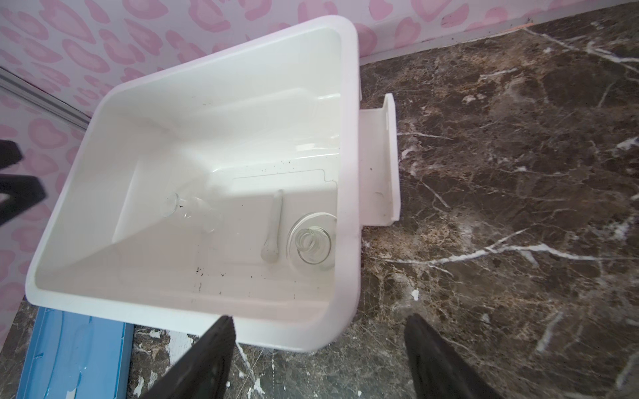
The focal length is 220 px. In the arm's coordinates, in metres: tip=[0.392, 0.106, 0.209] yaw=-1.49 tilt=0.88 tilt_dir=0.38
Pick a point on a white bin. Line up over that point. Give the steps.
White bin: at (245, 123)
Going straight down, the gripper lands at: (331, 320)
Error right in the picture ≈ -0.134 m
Error up in the picture ≈ 0.209 m
Picture right, in the arm's axes = (cos(yaw), sin(yaw)) = (cos(-1.49), sin(-1.49)) = (0.081, -0.997)
Picture up, in the arm's axes = (-sin(yaw), cos(yaw)) = (0.997, 0.081)
Move = error right × picture right + error up × picture up = -0.134 × (0.081, -0.997) + 0.209 × (0.997, 0.081) = (0.198, 0.151) m
New position = tip + move = (0.392, 0.106) + (0.198, 0.151) = (0.590, 0.257) m
Distance to move = √(0.198² + 0.151²) = 0.249 m
Lined up already (within 0.02 m)? 0.249 ≥ 0.02, so no
